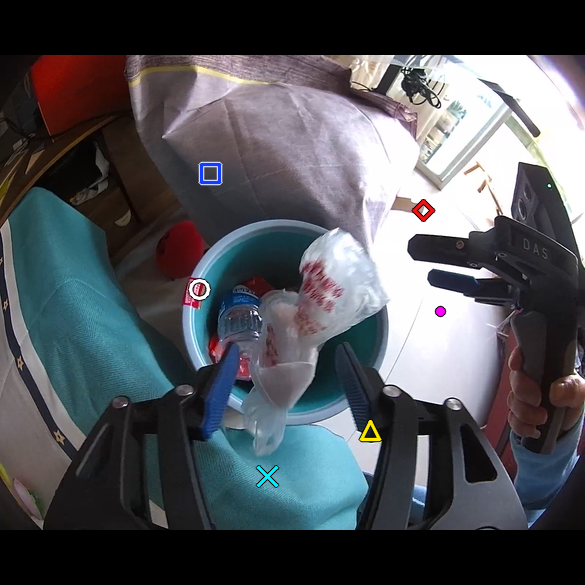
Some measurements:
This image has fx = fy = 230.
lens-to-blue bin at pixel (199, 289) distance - 23 centimetres
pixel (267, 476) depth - 14 centimetres
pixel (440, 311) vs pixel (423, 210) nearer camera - Pixel (423, 210)
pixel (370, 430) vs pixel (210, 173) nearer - Pixel (370, 430)
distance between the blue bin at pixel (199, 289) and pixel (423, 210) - 60 centimetres
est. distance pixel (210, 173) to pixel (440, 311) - 99 centimetres
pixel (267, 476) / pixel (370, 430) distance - 15 centimetres
